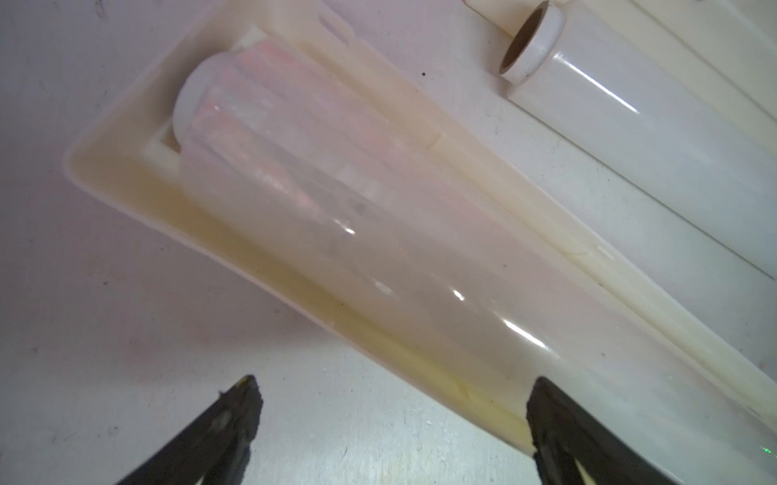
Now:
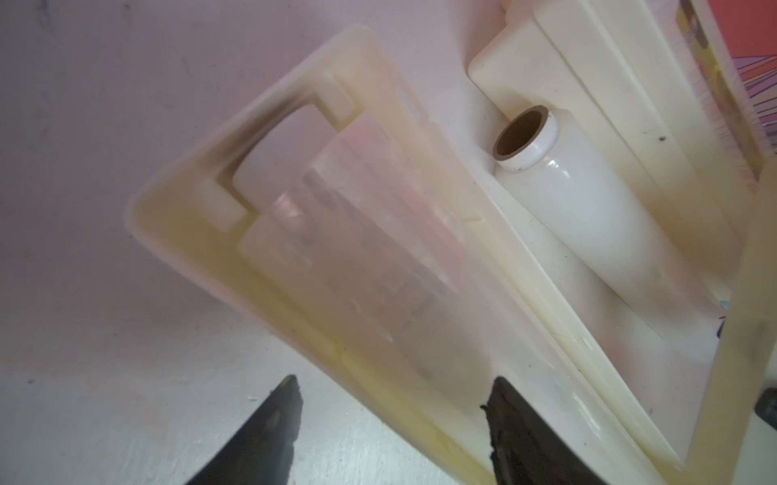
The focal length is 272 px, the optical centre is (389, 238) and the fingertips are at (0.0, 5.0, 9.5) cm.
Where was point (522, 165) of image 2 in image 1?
[527, 70]
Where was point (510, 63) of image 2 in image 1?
out of view
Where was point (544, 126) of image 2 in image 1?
[544, 19]
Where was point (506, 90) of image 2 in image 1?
[505, 3]
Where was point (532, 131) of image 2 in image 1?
[532, 30]
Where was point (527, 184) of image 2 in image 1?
[536, 90]
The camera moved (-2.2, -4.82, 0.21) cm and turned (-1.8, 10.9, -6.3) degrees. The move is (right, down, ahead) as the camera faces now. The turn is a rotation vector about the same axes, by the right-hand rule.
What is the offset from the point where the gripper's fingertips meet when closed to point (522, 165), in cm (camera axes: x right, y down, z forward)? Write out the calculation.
Same point in image 1: (527, 70)
Lens distortion: small
Without the rotation = (527, 70) rotated by (1.8, -10.9, 6.3) degrees = (485, 84)
Disparity in y = 84 - 165 = -81 px
Pixels from centre = 84 - 238 = -154 px
Depth = (focal length * move down - pixels from centre * move ahead) / disparity = (272 * (-4.82) - (-154) * 0.21) / (-81) = (-1311.04 - (-32.34)) / (-81) = -1278.7 / (-81) = 15.8 cm
Right of the camera ~ 7.7 cm
Down from the camera ~ -4.0 cm
Offset = (right, down, depth) - fingertips = (7.7, -4.0, 15.8) - (0.0, 5.0, 9.5) = (7.7, -9.0, 6.3) cm
Between the fingers? no
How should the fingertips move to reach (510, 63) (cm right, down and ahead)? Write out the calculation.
Same point in image 1: out of view, so can't triangulate
Depth by eye ~ 16.4 cm
Right of the camera ~ 7.3 cm
Down from the camera ~ -9.9 cm
Offset = (right, down, depth) - fingertips = (7.3, -9.9, 16.4) - (0.0, 5.0, 9.5) = (7.3, -14.9, 6.9) cm
Between the fingers? no
